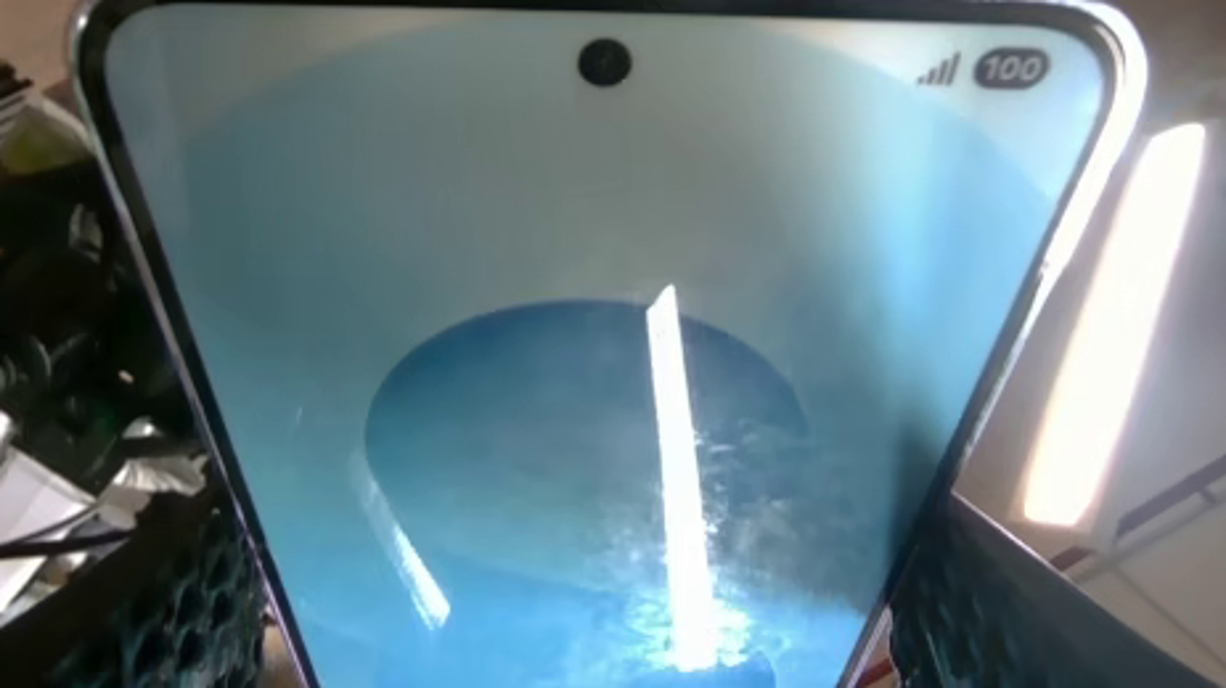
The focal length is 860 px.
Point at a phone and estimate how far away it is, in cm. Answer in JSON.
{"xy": [599, 228], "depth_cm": 6.8}
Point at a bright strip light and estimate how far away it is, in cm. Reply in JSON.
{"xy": [1089, 406], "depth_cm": 253.7}
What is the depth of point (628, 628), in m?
0.099
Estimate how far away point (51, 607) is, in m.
0.063
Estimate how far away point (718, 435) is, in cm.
8.0
